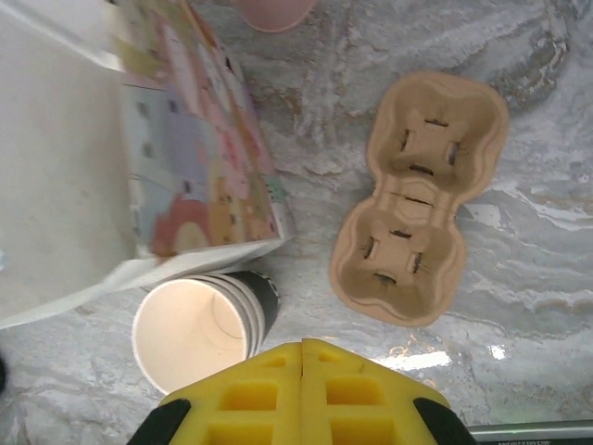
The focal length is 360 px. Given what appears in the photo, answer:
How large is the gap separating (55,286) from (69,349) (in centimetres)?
29.8

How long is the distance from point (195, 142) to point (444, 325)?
0.297m

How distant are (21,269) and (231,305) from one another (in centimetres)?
12.3

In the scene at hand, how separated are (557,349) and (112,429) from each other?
500 mm

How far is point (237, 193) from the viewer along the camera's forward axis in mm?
230

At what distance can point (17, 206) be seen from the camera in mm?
224

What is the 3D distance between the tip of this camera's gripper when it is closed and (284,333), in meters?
0.308

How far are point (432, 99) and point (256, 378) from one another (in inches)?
12.01

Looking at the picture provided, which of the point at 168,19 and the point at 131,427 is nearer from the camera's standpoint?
the point at 168,19

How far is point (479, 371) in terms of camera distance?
0.347 m

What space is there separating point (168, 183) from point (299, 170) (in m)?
0.248

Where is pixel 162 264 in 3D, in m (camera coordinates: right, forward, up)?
(-0.053, 0.143, -0.017)

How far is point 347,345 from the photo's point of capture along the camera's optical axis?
37.5 cm

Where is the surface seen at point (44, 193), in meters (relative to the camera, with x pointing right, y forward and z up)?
(-0.175, 0.248, 0.021)

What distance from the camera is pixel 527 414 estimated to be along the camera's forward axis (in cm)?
33.8

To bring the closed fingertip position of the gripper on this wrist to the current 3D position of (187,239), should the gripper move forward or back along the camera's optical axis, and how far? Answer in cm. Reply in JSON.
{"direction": "forward", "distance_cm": 6.1}

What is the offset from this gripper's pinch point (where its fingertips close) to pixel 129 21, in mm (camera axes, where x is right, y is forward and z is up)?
(-66, 45, 113)

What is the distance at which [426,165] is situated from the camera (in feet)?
1.110

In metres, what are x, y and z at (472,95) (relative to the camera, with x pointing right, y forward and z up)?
(0.142, 0.293, 0.104)

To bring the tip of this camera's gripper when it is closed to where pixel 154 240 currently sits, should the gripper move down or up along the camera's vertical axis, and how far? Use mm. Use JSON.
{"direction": "up", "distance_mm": 29}

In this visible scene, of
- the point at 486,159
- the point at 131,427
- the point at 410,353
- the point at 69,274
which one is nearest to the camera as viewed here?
the point at 69,274

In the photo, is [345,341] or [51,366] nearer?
[345,341]

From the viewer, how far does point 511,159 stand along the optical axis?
1.107ft

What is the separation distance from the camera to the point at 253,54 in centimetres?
39.3

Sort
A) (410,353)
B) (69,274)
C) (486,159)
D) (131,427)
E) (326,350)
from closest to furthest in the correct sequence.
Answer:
(326,350), (69,274), (486,159), (410,353), (131,427)

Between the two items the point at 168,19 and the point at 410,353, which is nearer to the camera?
the point at 168,19

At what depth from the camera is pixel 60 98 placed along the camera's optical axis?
0.288m
